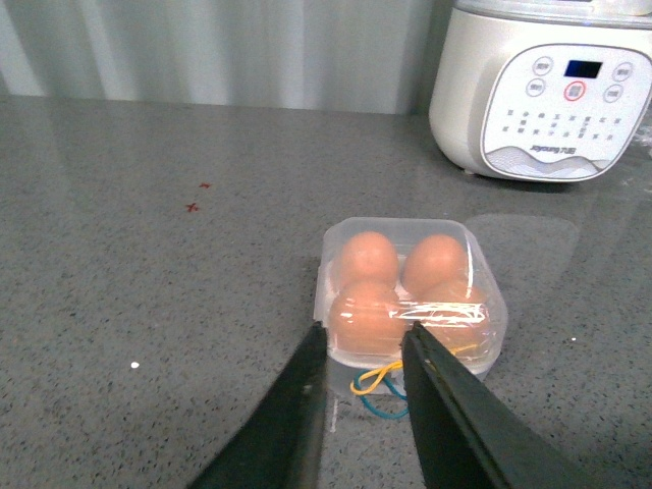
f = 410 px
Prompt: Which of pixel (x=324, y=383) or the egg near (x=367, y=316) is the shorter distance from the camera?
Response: That's pixel (x=324, y=383).

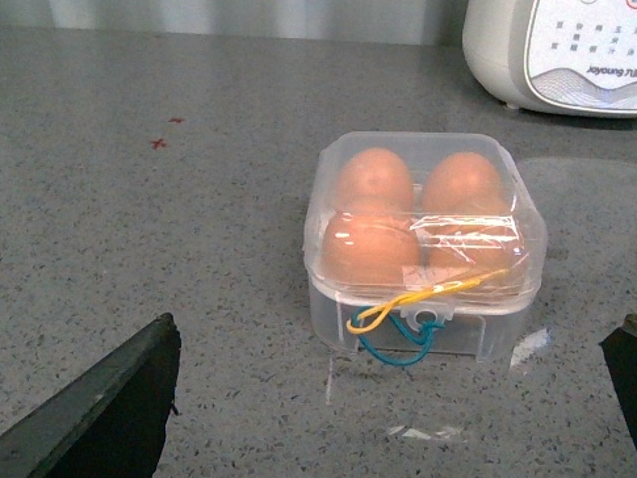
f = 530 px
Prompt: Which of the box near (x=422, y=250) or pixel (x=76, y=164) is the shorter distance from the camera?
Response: That's the box near (x=422, y=250).

